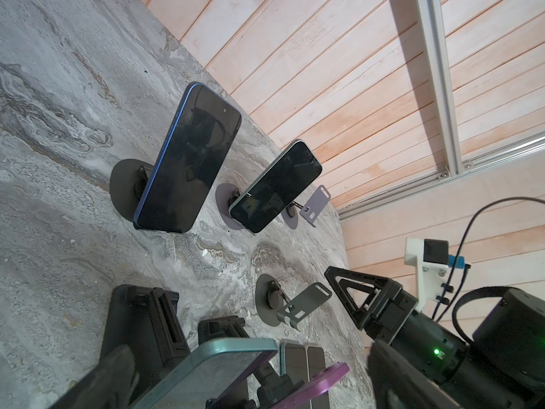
Would the teal phone seen at (204,376) need a longer hook than the blue-edged phone seen at (189,158) to pull it in to the camera?
[a] yes [b] no
Answer: b
Suppose the purple-backed phone seen at (319,386) is rotated so it points at the blue-edged phone seen at (189,158). Does it then point right or left in the camera's view?
[a] left [b] right
Answer: a
Scanning the image left to right, which of the purple-backed phone seen at (319,386) or the blue-edged phone seen at (189,158) would the arm reach last?
[a] the blue-edged phone [b] the purple-backed phone
Answer: b
Rebuilding this photo as paper cutout layers, should the teal phone seen at (204,376) be placed behind the blue-edged phone seen at (189,158)?
[a] no [b] yes
Answer: a
Which of the blue-edged phone seen at (189,158) or the teal phone seen at (204,376) sits with a smaller gap to the image's upper border?
[a] the blue-edged phone [b] the teal phone
Answer: a
